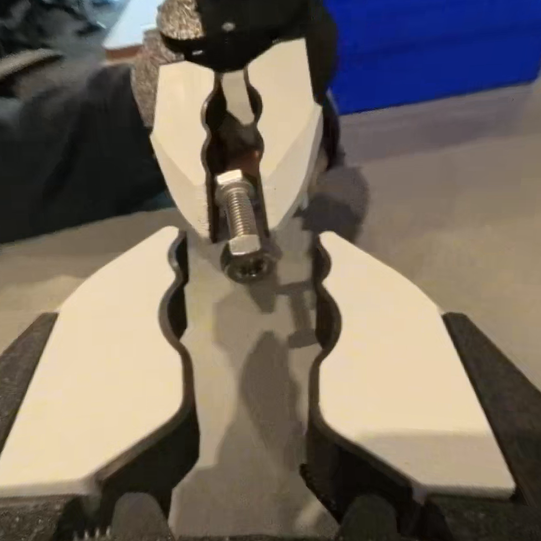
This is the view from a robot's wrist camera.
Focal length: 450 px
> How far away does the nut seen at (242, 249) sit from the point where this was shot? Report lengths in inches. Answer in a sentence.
In camera coordinates, the nut seen at (242, 249) has a depth of 5.5 inches.
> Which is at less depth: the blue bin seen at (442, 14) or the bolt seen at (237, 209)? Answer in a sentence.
Of the bolt seen at (237, 209) and the blue bin seen at (442, 14), the one nearer the lens is the bolt.
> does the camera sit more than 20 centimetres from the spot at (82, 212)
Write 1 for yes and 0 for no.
1
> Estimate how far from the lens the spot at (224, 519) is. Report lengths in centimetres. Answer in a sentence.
The range from the camera to the spot at (224, 519) is 16.5 centimetres.
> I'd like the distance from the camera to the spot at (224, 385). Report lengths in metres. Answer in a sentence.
Measured from the camera, the spot at (224, 385) is 0.207 metres away.
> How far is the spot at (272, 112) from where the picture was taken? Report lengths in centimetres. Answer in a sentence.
Looking through the camera, the spot at (272, 112) is about 17.8 centimetres away.
